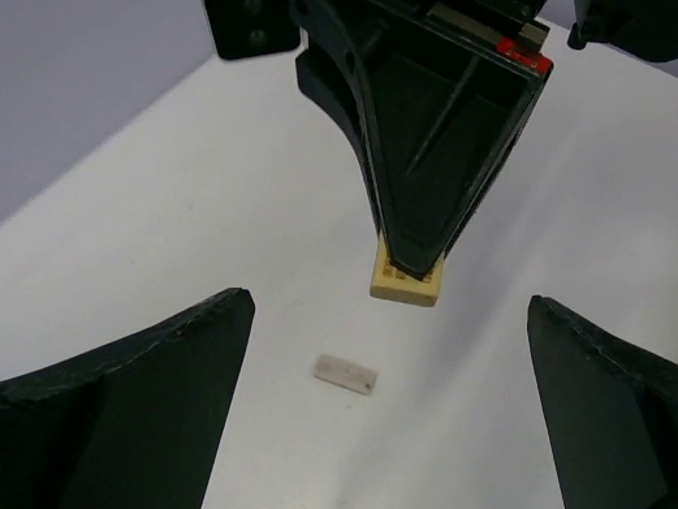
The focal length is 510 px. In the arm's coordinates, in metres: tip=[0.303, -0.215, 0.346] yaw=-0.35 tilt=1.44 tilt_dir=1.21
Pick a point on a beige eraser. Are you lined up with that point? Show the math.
Beige eraser: pixel (391, 284)
Going straight down, the gripper lands at: (381, 474)
Offset right in the picture ≈ 0.002 m
Offset up in the picture ≈ 0.013 m
Picture right, in the arm's axes = (cos(yaw), sin(yaw)) = (cos(-0.35), sin(-0.35)) = (0.939, -0.343)
Picture up, in the arm's axes = (-sin(yaw), cos(yaw)) = (0.343, 0.939)
Move = offset right * picture right + offset up * picture up = 0.002 * (0.939, -0.343) + 0.013 * (0.343, 0.939) = (0.006, 0.012) m
Goal = tip + move = (0.303, -0.215) + (0.006, 0.012) = (0.309, -0.203) m
Distance to move = sqrt(0.006^2 + 0.012^2) = 0.013 m
Lined up (within 0.02 m)? 0.013 < 0.02, so yes
